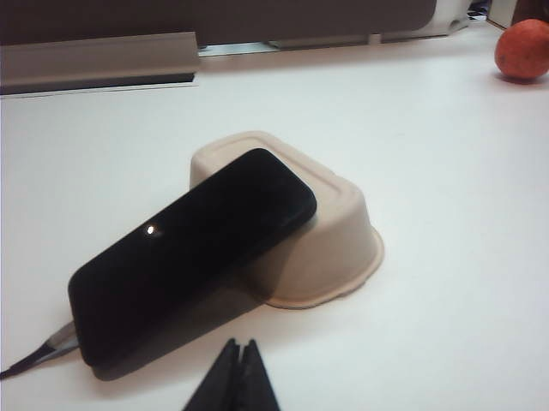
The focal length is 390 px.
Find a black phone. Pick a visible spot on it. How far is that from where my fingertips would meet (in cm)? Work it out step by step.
Where the fingertips would meet: at (242, 355), depth ≈ 9.6 cm
Black phone: at (163, 267), depth ≈ 23.9 cm
Ahead = object depth - fingertip depth = 23.9 - 9.6 = 14.3 cm
Right of the fingertips ≈ -6.2 cm
Down from the fingertips ≈ 0.2 cm
Total distance = sqrt(ahead^2 + right^2 + down^2) = sqrt(14.3^2 + (-6.2)^2 + 0.2^2) = 15.6 cm
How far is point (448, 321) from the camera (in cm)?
24.1
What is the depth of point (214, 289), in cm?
22.6
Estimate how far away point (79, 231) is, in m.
0.335
